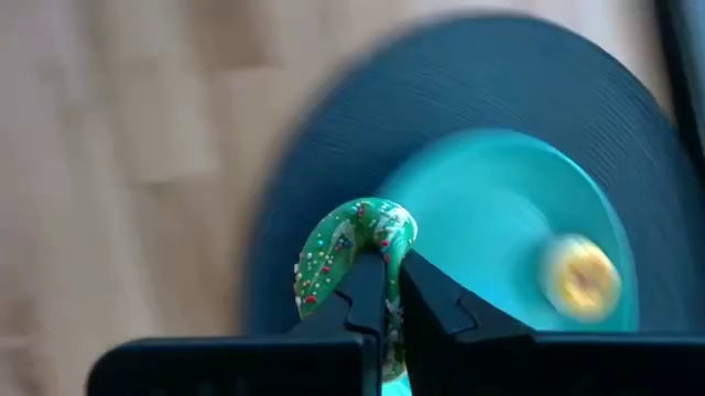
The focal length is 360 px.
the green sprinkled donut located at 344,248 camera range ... 0.107m
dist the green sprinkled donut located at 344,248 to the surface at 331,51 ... 0.143m
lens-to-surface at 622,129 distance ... 0.283m
